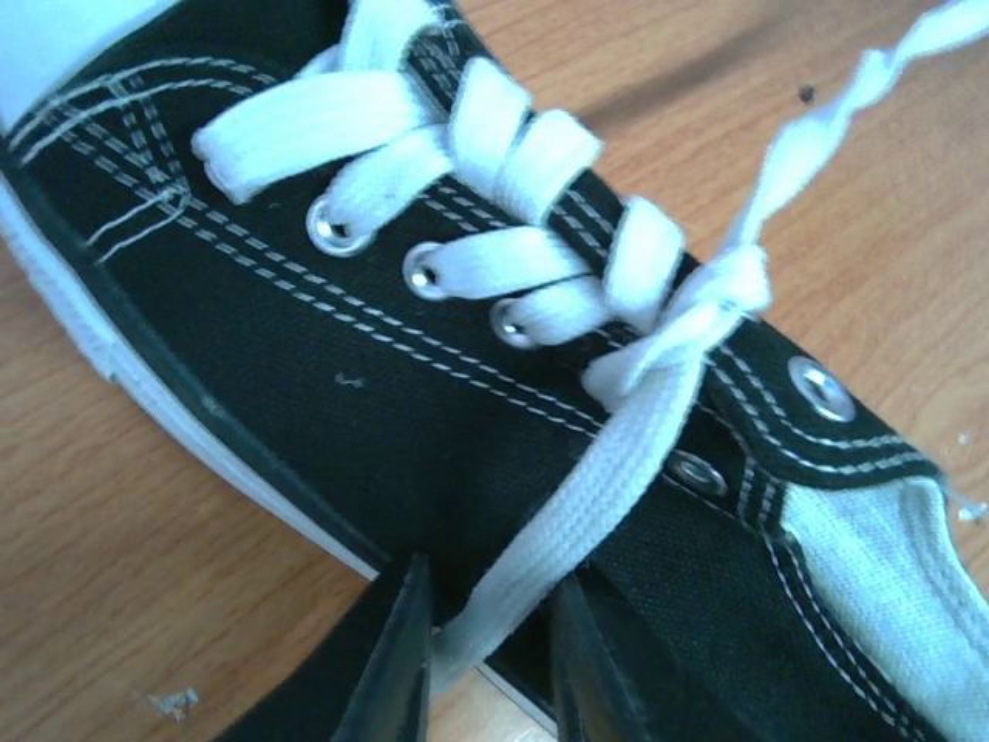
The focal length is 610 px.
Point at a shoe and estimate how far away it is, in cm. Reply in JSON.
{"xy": [300, 220], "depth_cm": 9.2}
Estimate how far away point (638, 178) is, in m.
0.154
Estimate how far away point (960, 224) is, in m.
0.181
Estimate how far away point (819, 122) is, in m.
0.171
